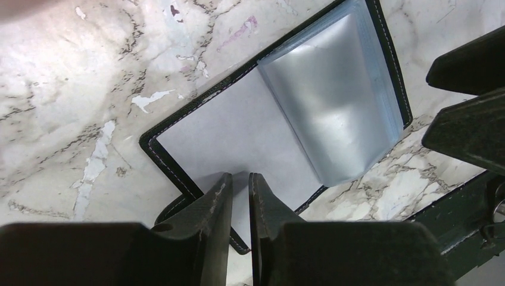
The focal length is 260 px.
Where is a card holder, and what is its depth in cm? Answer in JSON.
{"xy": [302, 118], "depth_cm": 15.0}
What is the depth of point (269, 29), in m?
0.139
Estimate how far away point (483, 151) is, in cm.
8.3
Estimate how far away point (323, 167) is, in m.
0.167
